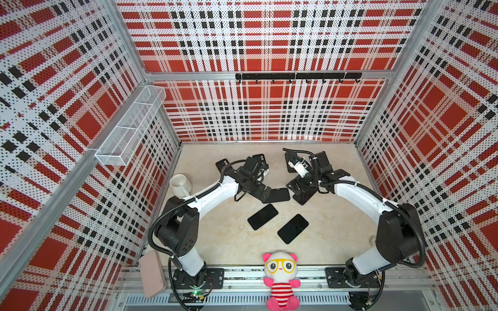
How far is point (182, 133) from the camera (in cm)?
122.2
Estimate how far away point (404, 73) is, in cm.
88.0
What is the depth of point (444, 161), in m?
0.685
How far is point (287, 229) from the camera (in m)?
0.874
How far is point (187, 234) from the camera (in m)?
0.449
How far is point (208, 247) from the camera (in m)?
0.837
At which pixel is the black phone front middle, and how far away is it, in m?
(269, 212), 0.930 m
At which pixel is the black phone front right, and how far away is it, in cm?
(295, 227), 87.7 cm
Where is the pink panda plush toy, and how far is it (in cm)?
(281, 268), 70.4 cm
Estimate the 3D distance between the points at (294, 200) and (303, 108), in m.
0.530
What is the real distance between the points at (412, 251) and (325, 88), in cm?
80.5
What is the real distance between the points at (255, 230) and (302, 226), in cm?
21.4
